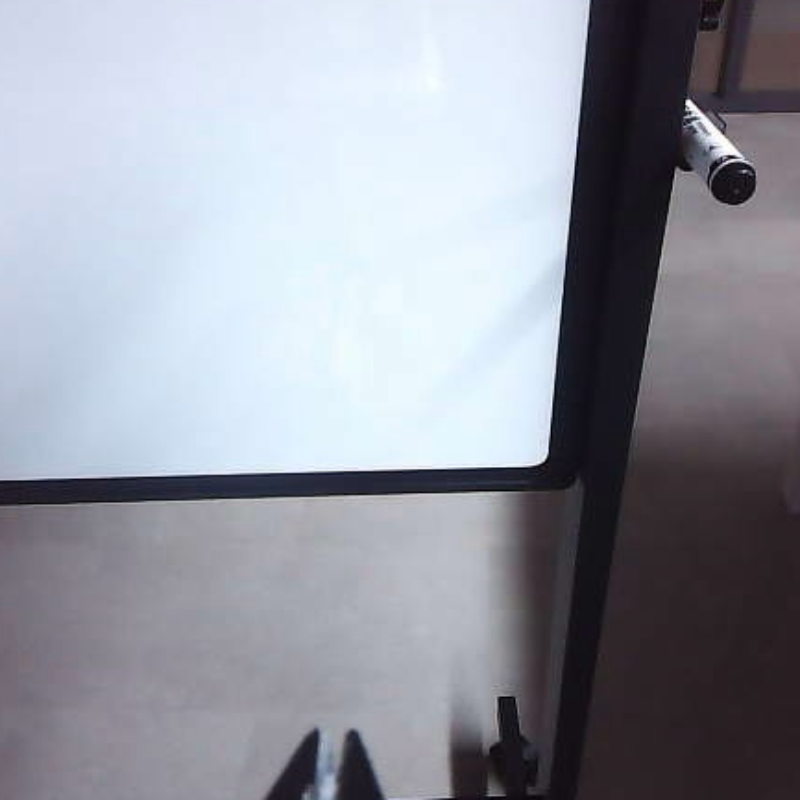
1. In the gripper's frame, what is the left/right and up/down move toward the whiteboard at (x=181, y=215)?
3.8 inches left; 1.3 inches down.
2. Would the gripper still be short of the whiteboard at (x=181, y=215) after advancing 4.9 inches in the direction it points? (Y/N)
Y.
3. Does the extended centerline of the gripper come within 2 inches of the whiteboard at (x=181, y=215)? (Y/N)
N.
